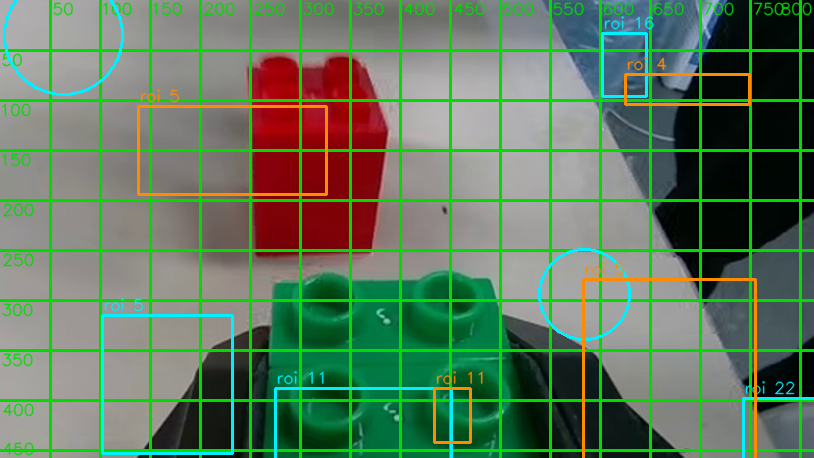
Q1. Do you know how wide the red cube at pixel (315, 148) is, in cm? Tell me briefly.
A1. It measures about 3.0 centimetres.

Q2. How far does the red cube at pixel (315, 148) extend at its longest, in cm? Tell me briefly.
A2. Probably 4.6 centimetres.

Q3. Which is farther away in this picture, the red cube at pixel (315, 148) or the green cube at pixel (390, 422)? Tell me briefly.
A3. Probably the red cube.

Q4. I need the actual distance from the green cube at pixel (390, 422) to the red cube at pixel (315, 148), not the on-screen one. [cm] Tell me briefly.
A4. About 8.1 centimetres apart.

